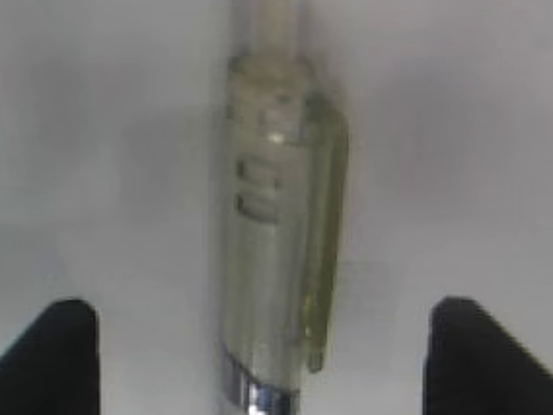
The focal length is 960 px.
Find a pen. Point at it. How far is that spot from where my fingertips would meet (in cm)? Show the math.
Where the fingertips would meet: pixel (262, 371), depth ≈ 12.0 cm
Pen: pixel (273, 328), depth ≈ 12.8 cm
Forward = object depth − fingertip depth = 12.8 − 12.0 = 0.8 cm
Right of the fingertips ≈ 0.2 cm
Down from the fingertips ≈ -0.4 cm
Straight-line distance = √(forward² + right² + down²) = √(0.8² + 0.2² + (-0.4)²) = 0.9 cm
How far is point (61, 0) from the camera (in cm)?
11.5
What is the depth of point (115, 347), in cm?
13.8
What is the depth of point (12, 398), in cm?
9.3
